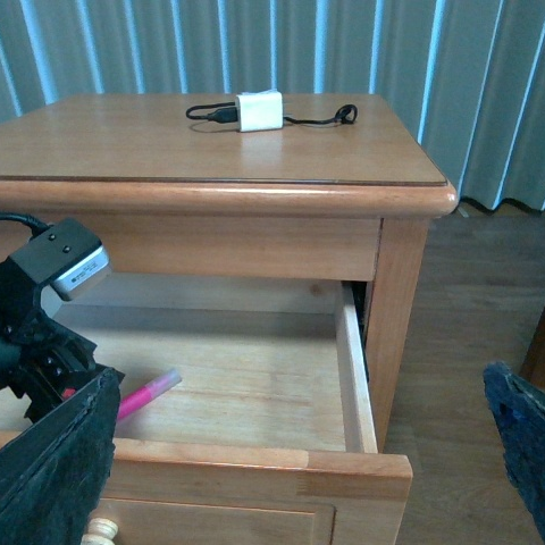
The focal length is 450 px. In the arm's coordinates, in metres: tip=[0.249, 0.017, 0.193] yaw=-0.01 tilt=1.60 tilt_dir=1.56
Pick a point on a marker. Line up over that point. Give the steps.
Marker: at (149, 395)
Where the gripper would land: (293, 541)
Gap right in the image ≈ -0.121 m
Gap up in the image ≈ 0.243 m
Image right, in the arm's axes = (cos(yaw), sin(yaw)) = (cos(-0.01), sin(-0.01)) = (1.000, -0.010)
Image up, in the arm's axes = (-sin(yaw), cos(yaw)) = (0.010, 1.000)
Move = gap right · image right + gap up · image up = -0.121 · (1.000, -0.010) + 0.243 · (0.010, 1.000) = (-0.119, 0.244) m
Goal = tip + move = (0.249, 0.017) + (-0.119, 0.244) = (0.130, 0.261) m
Distance to move = √((-0.119)² + 0.244²) = 0.271 m
Lined up before moving (within 0.02 m)? 0.271 ≥ 0.02, so no
